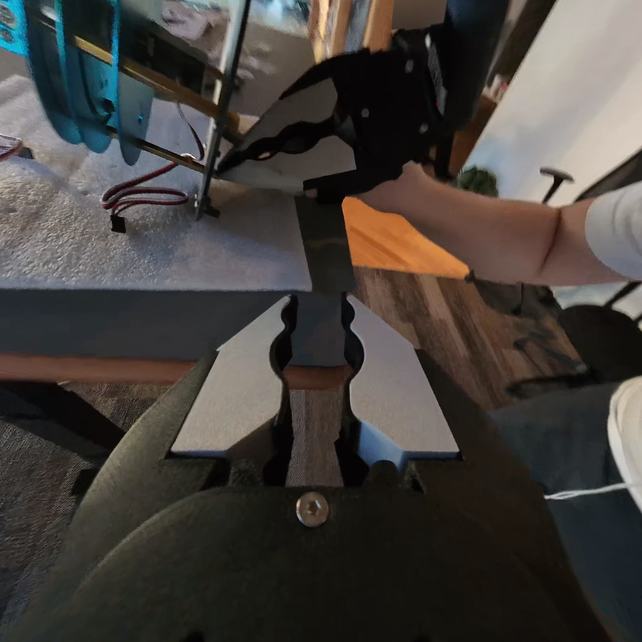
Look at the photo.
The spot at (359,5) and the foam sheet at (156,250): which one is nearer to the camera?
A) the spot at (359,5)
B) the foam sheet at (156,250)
B

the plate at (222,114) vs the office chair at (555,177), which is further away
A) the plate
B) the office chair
B

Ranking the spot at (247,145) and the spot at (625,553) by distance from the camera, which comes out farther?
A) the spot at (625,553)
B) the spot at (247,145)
A

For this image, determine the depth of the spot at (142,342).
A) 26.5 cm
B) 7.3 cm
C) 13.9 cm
C

